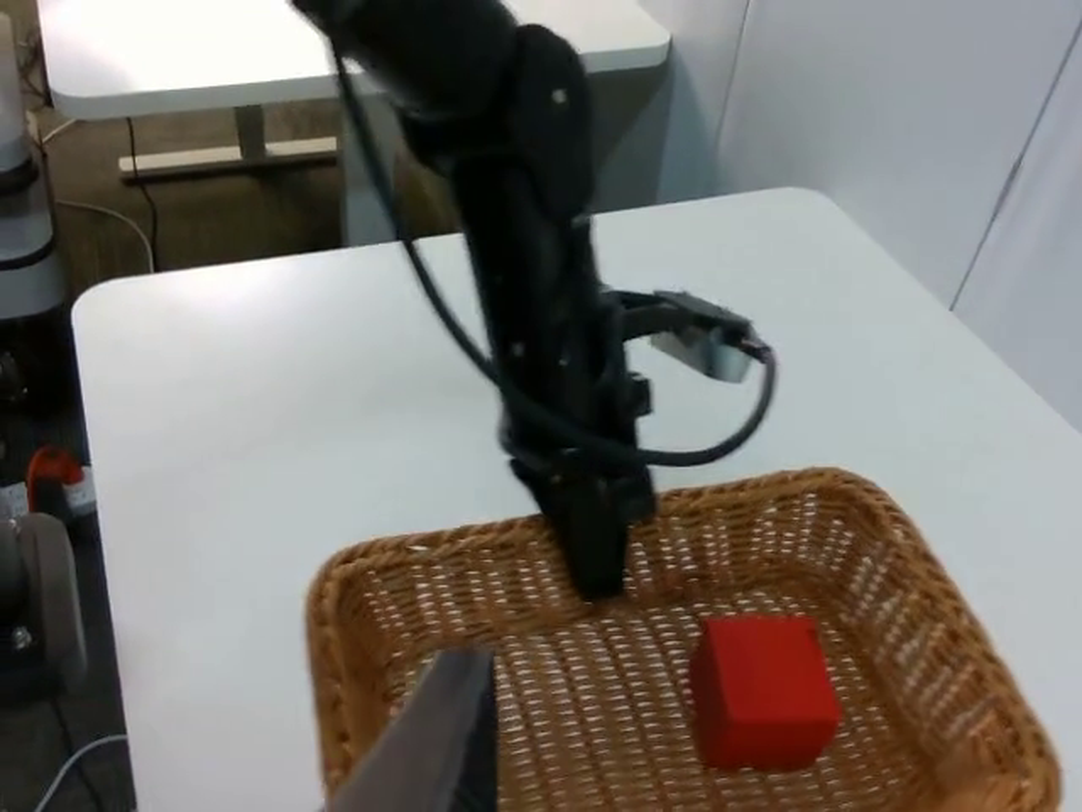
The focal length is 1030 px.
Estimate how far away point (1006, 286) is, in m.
0.83
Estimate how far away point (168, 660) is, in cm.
56.6
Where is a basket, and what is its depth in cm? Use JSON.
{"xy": [940, 735], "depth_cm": 52.4}
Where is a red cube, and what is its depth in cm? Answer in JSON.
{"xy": [768, 711], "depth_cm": 48.2}
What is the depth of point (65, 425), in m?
1.70
